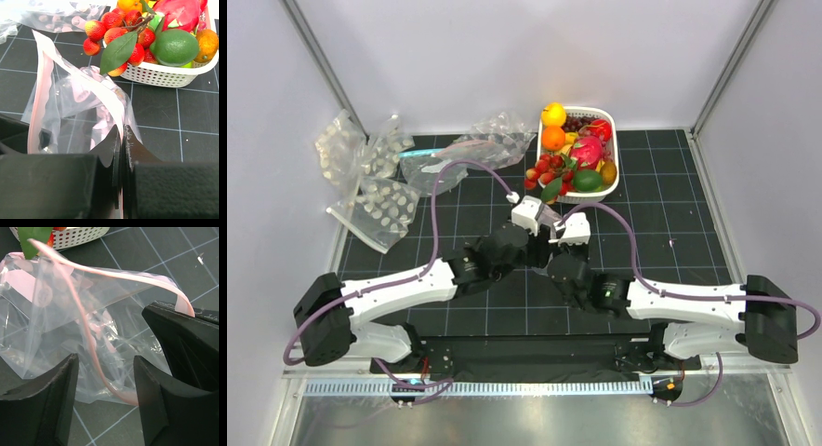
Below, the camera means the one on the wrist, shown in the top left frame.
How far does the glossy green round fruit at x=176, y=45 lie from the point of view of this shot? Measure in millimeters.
~287 mm.

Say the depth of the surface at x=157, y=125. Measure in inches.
~14.0 in.

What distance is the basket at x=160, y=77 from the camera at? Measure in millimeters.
~359 mm.

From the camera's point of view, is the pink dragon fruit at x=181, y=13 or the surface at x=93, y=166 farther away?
The pink dragon fruit at x=181, y=13.

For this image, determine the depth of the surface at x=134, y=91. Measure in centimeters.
~39.9 cm.

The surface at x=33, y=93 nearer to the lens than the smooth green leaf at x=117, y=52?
Nope.

